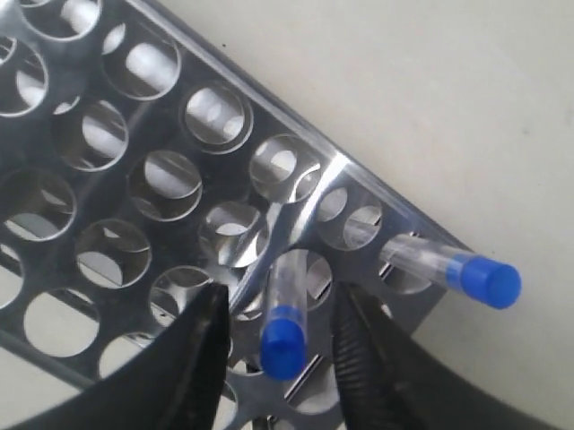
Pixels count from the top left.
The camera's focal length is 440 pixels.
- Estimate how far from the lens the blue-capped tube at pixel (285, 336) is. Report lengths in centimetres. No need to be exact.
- 11 cm
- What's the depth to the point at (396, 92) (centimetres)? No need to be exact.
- 23 cm
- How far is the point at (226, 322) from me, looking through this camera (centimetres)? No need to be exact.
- 11 cm
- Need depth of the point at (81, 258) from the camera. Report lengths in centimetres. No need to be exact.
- 14 cm
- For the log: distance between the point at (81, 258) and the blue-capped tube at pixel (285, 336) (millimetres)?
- 73 mm
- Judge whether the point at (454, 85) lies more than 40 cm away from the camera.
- No
